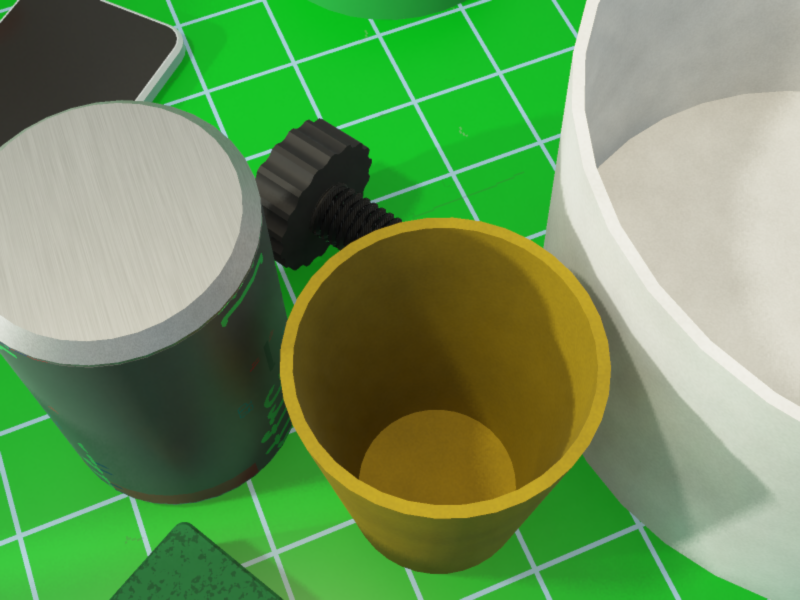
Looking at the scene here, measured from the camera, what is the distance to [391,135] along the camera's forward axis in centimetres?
40.5

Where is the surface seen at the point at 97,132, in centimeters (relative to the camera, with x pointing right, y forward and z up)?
(-7.4, 27.1, 4.1)

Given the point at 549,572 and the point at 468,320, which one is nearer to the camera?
the point at 468,320

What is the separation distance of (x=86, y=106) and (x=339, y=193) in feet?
0.328

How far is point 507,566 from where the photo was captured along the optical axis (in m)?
0.331

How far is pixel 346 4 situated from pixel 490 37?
0.187 ft

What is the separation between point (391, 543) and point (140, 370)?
0.084m

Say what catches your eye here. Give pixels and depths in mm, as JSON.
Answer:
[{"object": "cup", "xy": [444, 384], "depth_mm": 337}]

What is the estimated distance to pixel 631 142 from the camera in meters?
0.398

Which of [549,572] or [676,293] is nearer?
[549,572]

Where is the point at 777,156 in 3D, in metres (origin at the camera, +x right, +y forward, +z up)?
(0.135, 0.394, 0.051)

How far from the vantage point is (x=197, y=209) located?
0.855ft

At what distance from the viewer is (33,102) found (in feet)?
1.325

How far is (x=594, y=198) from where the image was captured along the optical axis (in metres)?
0.256

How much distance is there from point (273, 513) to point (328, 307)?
91 mm

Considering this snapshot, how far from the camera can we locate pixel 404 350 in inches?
12.54

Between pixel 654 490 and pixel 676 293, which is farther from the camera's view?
pixel 676 293

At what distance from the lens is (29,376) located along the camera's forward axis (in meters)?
0.264
